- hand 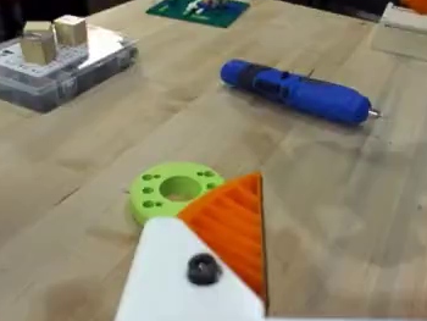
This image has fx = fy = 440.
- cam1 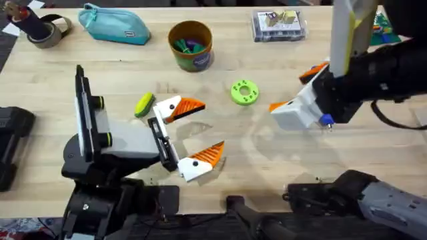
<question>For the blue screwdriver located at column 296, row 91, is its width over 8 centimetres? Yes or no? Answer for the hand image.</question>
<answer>No</answer>
